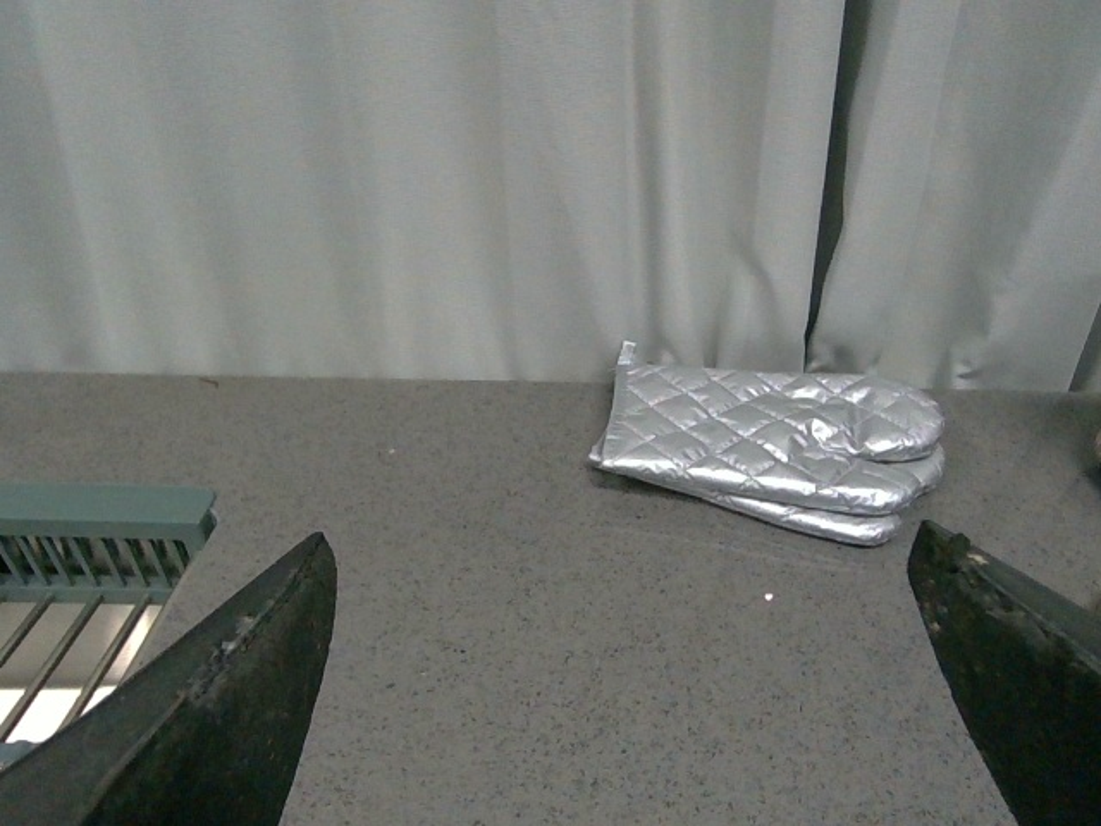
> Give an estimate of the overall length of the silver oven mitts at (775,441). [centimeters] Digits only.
24.6
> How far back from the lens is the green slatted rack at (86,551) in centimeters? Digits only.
47.3
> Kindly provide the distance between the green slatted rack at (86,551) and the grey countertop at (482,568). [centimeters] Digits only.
27.9
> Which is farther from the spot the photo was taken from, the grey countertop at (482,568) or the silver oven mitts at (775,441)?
silver oven mitts
